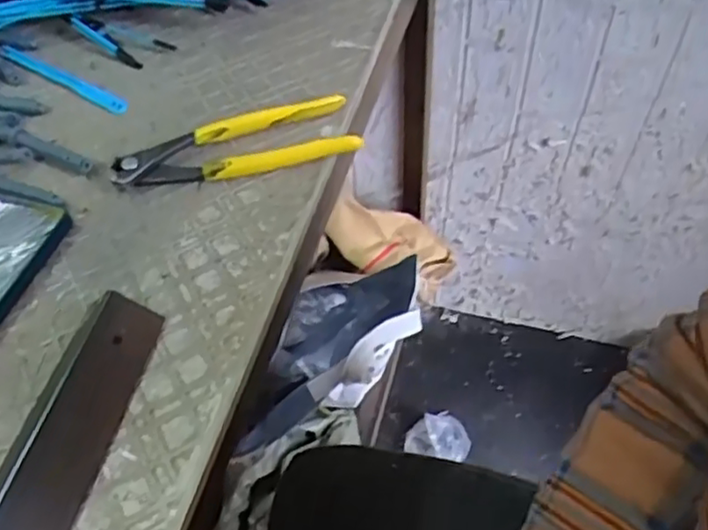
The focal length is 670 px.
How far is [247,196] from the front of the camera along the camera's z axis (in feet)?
1.44

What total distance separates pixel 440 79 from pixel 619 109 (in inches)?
8.90

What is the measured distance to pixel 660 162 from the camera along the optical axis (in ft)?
2.76

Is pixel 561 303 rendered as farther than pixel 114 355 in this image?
Yes

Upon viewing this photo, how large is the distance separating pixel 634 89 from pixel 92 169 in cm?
60.7

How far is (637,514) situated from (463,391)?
861 millimetres

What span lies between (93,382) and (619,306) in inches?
37.41

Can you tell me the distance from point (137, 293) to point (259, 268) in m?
0.07

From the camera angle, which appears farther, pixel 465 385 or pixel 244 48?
pixel 465 385

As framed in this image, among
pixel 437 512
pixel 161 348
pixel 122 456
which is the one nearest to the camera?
pixel 122 456

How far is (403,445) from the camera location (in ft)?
3.58

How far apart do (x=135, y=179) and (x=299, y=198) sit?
0.11 m

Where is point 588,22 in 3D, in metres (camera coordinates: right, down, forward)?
(0.253, -0.263, 0.726)

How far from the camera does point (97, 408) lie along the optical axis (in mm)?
351

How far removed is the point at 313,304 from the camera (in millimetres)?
1083

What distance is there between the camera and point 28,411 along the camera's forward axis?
0.35 metres

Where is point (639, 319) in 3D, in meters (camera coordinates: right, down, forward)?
(0.476, 0.091, 1.116)

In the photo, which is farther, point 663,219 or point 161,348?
point 663,219

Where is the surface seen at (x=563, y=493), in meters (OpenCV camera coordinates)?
(0.107, 0.117, 0.344)

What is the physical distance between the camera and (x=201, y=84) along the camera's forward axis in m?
0.51

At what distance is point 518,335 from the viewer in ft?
3.98

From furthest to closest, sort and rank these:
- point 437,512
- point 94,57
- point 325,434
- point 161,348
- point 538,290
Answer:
point 538,290 → point 325,434 → point 94,57 → point 437,512 → point 161,348

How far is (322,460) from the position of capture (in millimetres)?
568
